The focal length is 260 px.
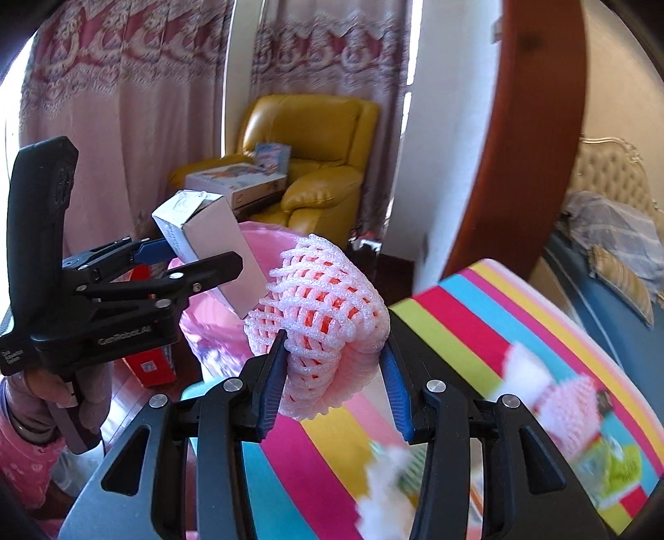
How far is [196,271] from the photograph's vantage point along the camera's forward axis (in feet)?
0.417

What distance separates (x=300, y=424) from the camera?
0.652ft

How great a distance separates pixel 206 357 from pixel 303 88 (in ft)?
5.846

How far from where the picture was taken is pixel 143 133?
816mm

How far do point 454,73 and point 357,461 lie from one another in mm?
1553

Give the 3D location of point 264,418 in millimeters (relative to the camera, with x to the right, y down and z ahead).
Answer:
(-21, 43, 67)

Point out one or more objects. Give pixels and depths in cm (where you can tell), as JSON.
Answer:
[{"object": "pink-and-white foam fruit net", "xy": [319, 324]}, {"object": "striped table", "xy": [477, 332], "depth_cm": 30.3}, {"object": "green wrapper", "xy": [613, 462]}]

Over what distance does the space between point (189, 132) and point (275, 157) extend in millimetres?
578

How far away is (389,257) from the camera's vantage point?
1.687 metres

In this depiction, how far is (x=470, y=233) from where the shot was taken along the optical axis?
23.82 inches

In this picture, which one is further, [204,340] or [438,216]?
[438,216]

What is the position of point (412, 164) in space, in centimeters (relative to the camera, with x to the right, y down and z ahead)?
(44.0, -62.1, 130.3)

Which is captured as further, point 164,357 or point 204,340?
point 164,357

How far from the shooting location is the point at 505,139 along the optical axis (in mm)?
442

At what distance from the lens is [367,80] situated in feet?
4.150

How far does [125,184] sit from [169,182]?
0.296 metres

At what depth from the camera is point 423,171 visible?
4.254 ft
